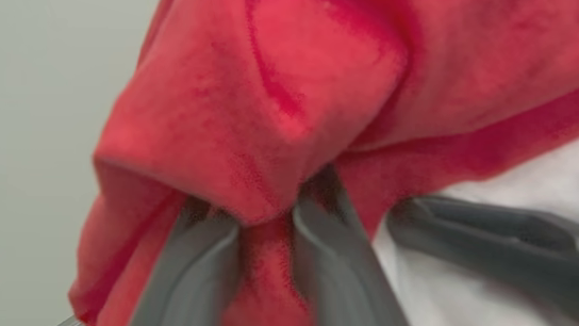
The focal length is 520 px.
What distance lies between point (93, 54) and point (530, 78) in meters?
0.601

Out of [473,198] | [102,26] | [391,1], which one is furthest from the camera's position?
[102,26]

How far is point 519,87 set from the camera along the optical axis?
0.090m

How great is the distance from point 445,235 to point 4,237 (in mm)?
657

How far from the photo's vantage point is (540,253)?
0.274ft

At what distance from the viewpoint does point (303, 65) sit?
7.8 centimetres

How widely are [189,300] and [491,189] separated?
0.199ft

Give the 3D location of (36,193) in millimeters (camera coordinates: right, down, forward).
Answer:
(-308, 37, 634)

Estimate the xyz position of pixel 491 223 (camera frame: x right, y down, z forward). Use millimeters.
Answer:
(35, 10, 91)

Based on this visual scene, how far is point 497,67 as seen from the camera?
89 millimetres

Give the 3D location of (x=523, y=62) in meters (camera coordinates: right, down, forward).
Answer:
(0.040, -0.017, 0.089)

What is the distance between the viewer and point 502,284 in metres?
0.092

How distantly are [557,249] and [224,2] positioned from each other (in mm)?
64

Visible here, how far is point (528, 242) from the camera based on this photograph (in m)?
0.087

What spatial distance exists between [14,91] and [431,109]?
0.591 m

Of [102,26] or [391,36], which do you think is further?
[102,26]

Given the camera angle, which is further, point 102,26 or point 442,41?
point 102,26

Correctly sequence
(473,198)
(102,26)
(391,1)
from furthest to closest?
(102,26) → (473,198) → (391,1)

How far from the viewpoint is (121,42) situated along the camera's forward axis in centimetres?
62.6

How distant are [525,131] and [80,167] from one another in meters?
0.638

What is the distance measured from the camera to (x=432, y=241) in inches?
3.75

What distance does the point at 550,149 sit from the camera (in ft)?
0.314
